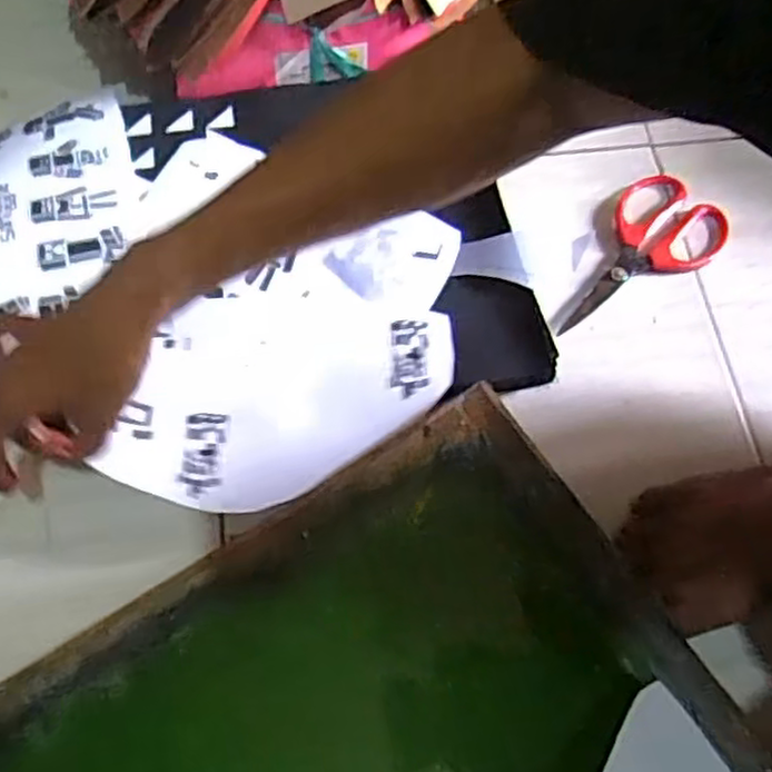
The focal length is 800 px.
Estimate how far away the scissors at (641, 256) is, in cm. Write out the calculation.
Opposite edges: (561, 324), (723, 246)
Real size across the view ≈ 14.7 cm
Size in pixels = √((723 - 561)² + (324 - 246)²) = 180 px
Depth = focal length · real size / size in pixels = 800 · 14.7 / 180 = 65.3 cm
